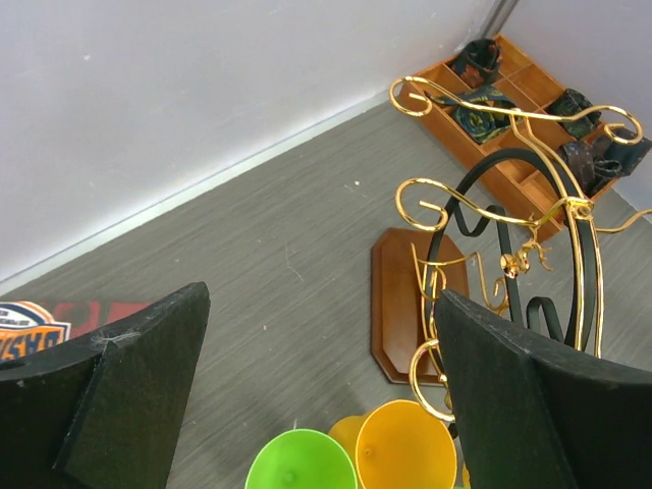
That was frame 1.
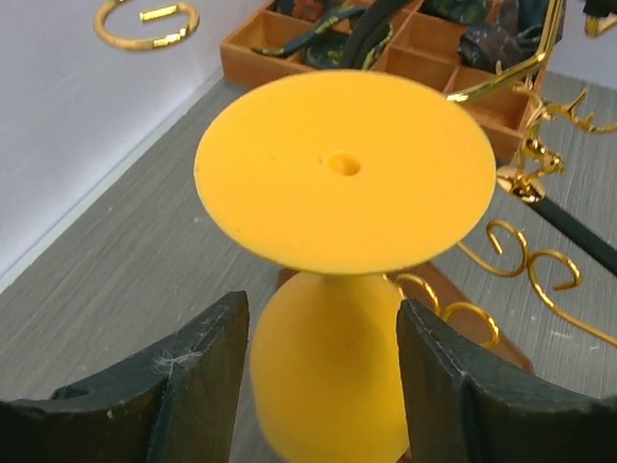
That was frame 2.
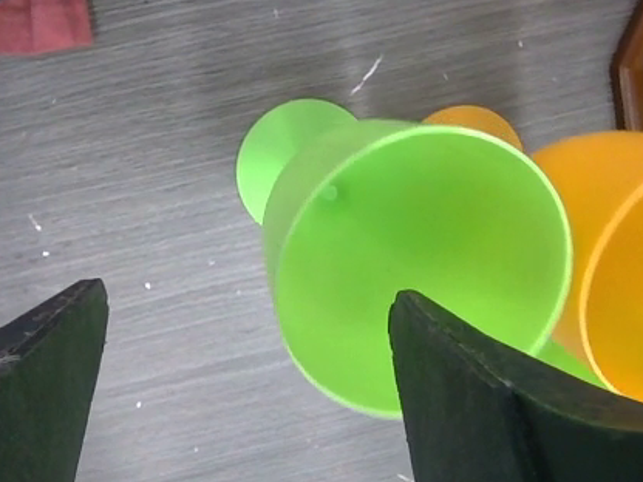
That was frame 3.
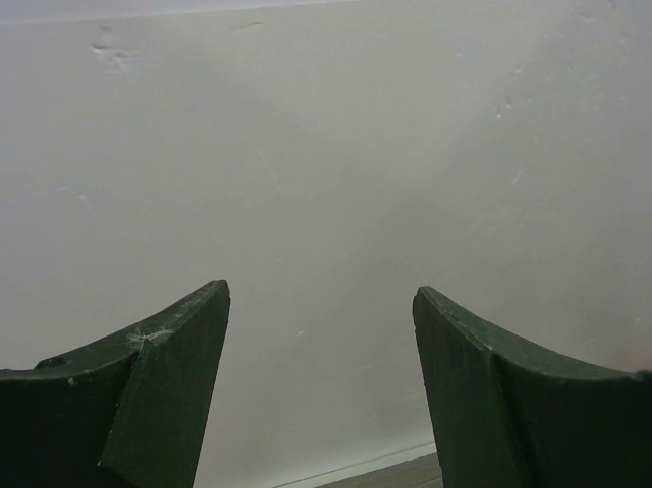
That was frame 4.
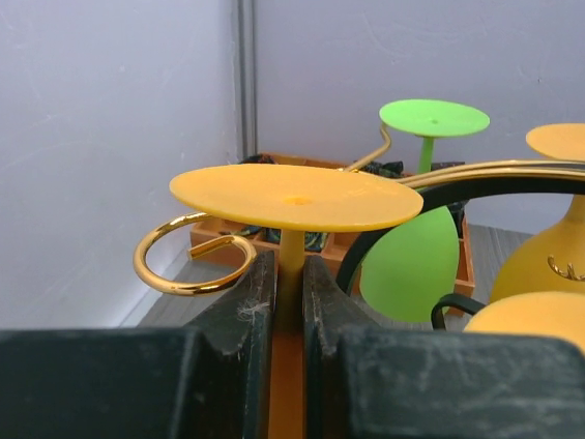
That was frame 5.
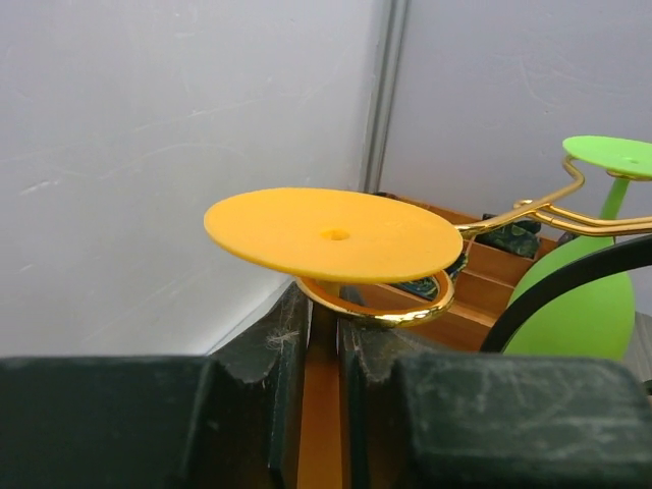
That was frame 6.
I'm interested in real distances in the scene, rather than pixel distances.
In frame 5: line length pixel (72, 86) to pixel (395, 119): 27 cm
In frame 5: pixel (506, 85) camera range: 58 cm
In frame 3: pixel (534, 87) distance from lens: 33 cm
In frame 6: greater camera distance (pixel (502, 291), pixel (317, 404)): pixel (502, 291)
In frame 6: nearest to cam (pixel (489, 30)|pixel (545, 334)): pixel (545, 334)
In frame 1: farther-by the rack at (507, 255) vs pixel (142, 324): 26 cm
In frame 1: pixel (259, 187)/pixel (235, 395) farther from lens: pixel (259, 187)
